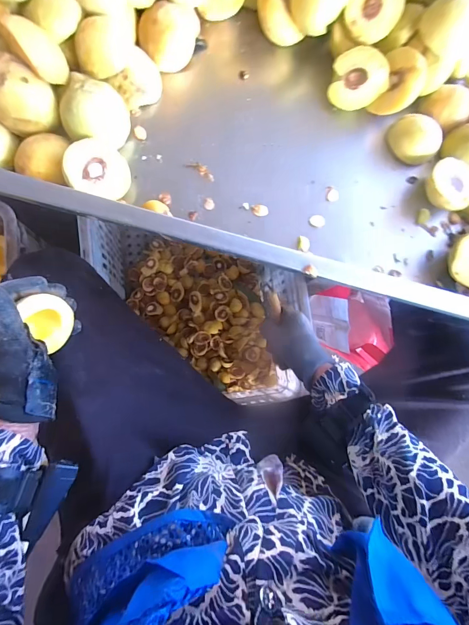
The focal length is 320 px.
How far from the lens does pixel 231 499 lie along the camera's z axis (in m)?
0.314

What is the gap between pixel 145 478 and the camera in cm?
33.7

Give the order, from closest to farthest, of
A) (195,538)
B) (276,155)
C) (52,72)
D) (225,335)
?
1. (195,538)
2. (52,72)
3. (276,155)
4. (225,335)

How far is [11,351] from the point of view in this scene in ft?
0.947

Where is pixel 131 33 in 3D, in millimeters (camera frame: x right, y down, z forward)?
(-117, -317, 360)

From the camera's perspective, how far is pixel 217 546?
8.83 inches

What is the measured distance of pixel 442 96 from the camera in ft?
1.380

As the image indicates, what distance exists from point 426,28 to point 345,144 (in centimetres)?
14.3

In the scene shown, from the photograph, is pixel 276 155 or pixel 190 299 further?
pixel 190 299

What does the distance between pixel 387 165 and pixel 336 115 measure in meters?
0.099

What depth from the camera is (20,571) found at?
0.938 feet

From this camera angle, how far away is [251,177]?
400 millimetres

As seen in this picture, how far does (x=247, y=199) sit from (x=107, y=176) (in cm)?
16.3

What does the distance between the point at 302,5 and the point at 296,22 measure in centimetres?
1.8

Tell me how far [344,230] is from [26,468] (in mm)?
441

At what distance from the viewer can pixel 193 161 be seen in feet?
1.285

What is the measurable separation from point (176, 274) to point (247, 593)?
608mm

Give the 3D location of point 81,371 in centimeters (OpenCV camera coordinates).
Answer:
(-17.4, 6.7, 35.9)

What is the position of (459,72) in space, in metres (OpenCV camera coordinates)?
(0.301, -0.322, 0.424)

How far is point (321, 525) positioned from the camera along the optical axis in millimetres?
314

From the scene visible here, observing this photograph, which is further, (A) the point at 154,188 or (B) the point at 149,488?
(A) the point at 154,188

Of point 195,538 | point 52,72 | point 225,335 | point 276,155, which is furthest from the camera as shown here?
point 225,335

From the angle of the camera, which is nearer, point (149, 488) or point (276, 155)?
point (149, 488)
